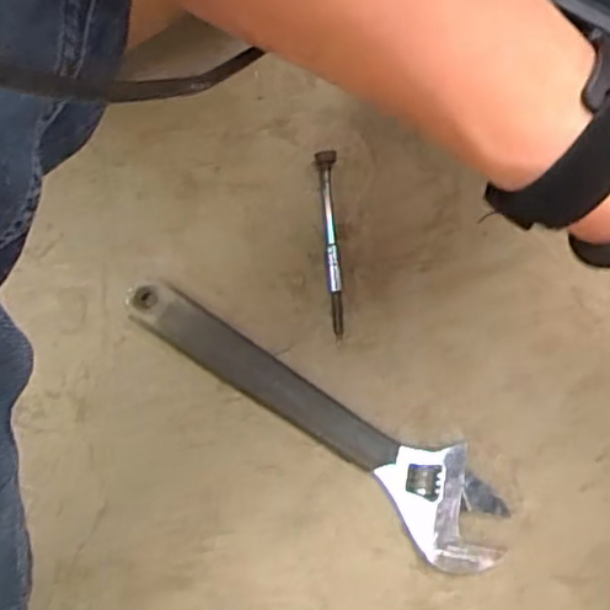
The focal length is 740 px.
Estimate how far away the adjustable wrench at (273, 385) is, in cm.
49.7
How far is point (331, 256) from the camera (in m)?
0.524
